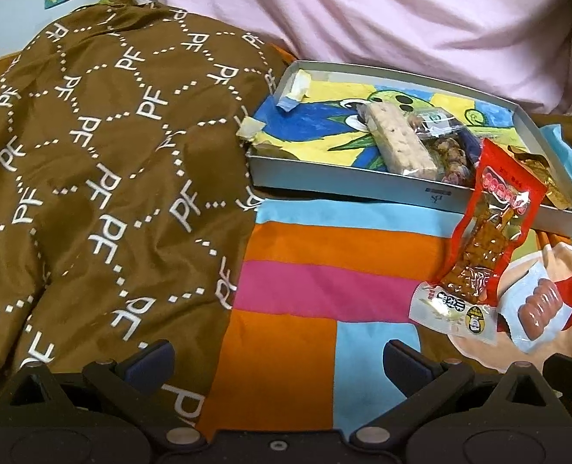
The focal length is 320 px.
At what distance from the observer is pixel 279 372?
6.99 inches

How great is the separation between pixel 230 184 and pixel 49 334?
0.597 feet

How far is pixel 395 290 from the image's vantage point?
8.93 inches

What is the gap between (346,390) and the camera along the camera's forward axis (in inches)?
6.79

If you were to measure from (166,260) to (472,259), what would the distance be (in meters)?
0.226

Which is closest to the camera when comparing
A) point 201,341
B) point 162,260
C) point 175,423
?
point 175,423

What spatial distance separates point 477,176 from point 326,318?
159mm

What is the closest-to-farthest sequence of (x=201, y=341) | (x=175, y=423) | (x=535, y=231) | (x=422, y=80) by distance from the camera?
(x=175, y=423) → (x=201, y=341) → (x=535, y=231) → (x=422, y=80)

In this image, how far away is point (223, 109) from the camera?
0.877ft

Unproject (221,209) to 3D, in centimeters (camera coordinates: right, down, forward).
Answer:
(-5.2, -1.9, 26.3)

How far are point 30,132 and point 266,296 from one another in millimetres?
260

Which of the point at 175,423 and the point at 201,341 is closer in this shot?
the point at 175,423

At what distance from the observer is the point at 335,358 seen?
19.0cm

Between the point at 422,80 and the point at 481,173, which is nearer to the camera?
the point at 481,173

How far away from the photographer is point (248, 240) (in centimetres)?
25.2

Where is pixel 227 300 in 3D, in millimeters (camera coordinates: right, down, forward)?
(-39, 46, 212)

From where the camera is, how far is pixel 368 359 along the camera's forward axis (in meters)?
0.190

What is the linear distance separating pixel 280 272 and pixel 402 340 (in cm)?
9.9

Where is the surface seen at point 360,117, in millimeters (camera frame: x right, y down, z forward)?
(88, -138, 365)

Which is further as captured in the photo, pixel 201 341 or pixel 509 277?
pixel 509 277

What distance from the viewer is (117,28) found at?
28.5 cm

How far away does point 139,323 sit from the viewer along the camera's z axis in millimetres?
164

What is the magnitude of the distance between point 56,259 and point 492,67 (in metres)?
0.616
